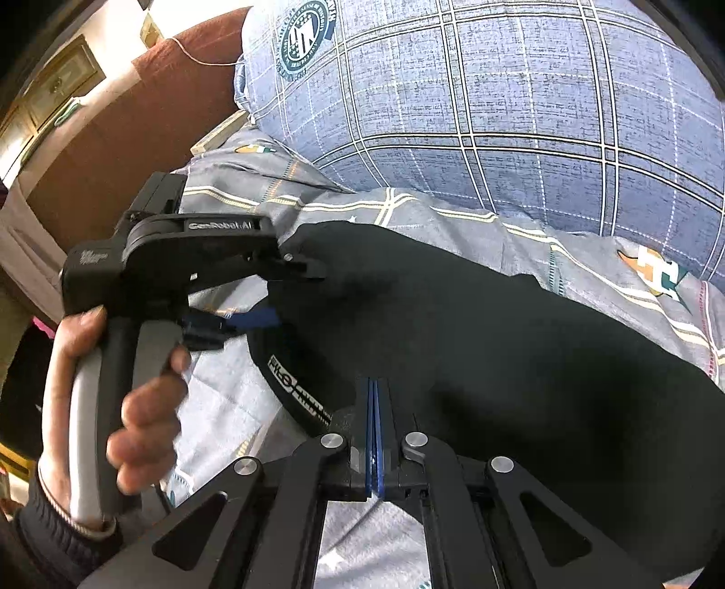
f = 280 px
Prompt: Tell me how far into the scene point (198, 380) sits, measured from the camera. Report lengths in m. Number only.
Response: 0.279

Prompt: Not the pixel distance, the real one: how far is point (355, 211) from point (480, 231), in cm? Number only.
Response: 18.2

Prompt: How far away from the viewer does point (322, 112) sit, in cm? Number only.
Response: 34.2

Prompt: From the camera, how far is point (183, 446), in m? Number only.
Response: 0.235

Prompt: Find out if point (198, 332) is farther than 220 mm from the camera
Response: No

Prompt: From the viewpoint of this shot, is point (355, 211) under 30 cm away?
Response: No

